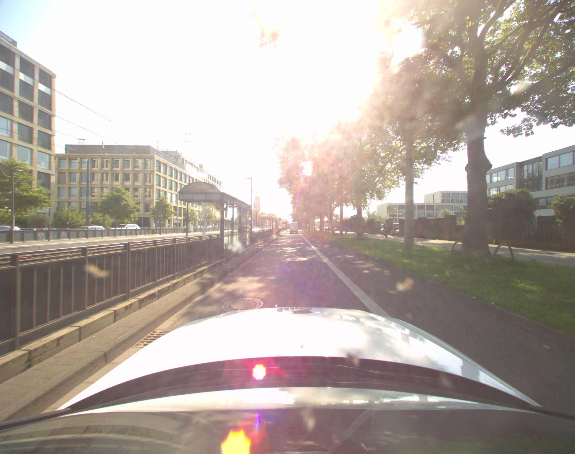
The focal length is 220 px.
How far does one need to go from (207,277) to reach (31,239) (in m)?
17.5

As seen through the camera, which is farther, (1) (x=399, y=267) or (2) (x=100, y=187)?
(2) (x=100, y=187)

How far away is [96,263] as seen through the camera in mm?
6377

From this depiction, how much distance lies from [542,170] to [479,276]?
60428 mm

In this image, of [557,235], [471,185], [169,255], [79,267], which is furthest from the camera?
[557,235]

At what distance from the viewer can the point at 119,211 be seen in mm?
35182

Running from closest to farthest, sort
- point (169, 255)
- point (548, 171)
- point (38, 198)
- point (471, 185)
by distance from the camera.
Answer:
point (169, 255) < point (471, 185) < point (38, 198) < point (548, 171)

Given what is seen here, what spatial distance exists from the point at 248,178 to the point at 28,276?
459 inches

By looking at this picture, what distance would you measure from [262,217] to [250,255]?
61.3ft

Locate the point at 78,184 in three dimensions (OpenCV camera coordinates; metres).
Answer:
(-54.29, -10.40, 54.76)

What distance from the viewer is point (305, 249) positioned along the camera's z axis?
14254 mm

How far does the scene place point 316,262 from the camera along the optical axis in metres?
9.05

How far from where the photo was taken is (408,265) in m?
7.05

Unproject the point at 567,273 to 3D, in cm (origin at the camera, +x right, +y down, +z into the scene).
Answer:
(753, 130, 587)

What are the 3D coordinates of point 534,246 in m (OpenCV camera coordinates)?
(15.48, 1.33, 13.70)

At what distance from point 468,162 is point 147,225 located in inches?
2664

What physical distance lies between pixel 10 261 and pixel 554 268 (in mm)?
20695

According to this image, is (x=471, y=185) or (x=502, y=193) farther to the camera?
(x=502, y=193)

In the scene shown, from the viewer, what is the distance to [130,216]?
35862mm

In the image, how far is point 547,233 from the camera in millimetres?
13063

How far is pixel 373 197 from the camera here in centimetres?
3103

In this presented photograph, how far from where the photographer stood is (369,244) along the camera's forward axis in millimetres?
15248

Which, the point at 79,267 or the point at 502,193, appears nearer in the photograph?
the point at 79,267
